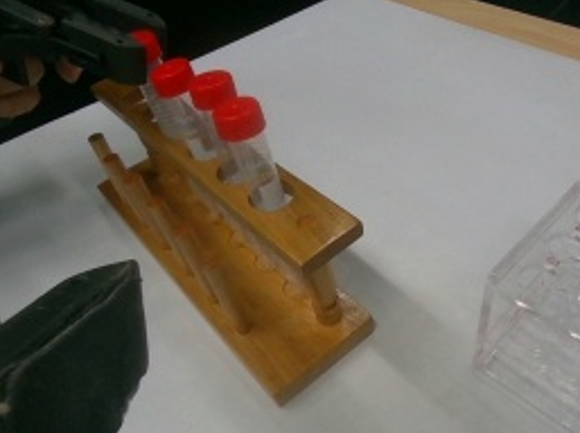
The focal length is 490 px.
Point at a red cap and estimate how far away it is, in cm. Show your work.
Position in the image: (240, 116)
Edges: (215, 127), (260, 112)
Span in pixels = sqrt((260 - 215)**2 + (127 - 112)**2) = 47 px
Real span ~ 2.0 cm
Distance from the camera = focal length * real span / span in pixels = 490 * 2.0 / 47 = 20.9 cm
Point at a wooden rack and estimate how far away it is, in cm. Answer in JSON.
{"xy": [244, 258], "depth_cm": 30.7}
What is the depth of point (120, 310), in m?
0.071
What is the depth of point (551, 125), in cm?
38.5
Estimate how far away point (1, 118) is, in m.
0.306
